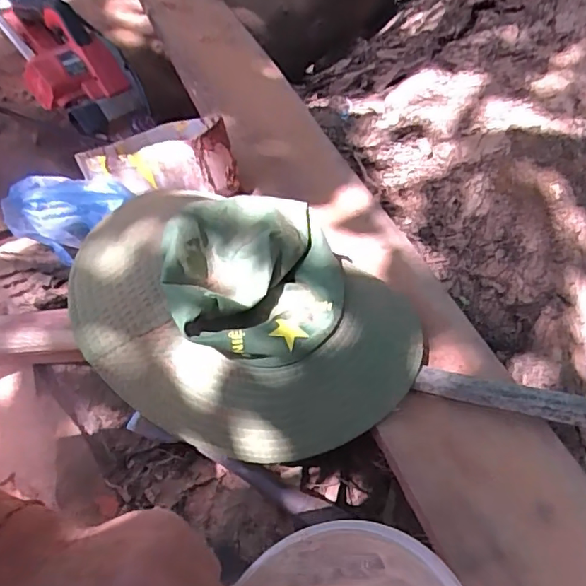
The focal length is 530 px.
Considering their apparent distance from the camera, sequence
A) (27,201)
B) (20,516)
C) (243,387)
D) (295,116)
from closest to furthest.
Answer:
1. (20,516)
2. (243,387)
3. (27,201)
4. (295,116)

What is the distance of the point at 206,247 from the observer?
52.8 centimetres

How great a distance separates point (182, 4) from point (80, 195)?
619mm

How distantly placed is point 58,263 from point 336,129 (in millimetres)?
543

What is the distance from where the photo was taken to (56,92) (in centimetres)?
96.3

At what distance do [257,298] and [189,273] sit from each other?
0.064 m

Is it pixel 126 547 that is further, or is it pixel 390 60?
pixel 390 60

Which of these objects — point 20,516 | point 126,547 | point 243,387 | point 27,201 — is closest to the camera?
point 126,547

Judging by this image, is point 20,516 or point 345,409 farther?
point 345,409

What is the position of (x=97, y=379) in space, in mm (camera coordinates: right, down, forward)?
(-200, 91, 556)

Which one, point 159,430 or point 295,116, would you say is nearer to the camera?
point 159,430

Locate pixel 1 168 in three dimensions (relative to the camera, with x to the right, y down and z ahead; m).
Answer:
(-0.498, -0.208, 0.969)

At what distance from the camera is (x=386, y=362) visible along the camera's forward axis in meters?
0.507

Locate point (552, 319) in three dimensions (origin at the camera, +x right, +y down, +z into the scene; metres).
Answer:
(0.329, 0.035, 0.659)

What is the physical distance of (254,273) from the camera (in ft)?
1.656

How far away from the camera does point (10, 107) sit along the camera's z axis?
1.008 m

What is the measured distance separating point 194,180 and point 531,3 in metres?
0.832

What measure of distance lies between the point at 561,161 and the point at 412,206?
0.217 meters

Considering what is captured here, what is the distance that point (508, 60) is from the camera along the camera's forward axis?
3.185 feet

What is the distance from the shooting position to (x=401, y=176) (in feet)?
2.681

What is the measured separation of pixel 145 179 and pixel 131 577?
0.510 metres

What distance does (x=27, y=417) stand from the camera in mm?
527

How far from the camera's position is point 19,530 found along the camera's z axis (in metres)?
0.264
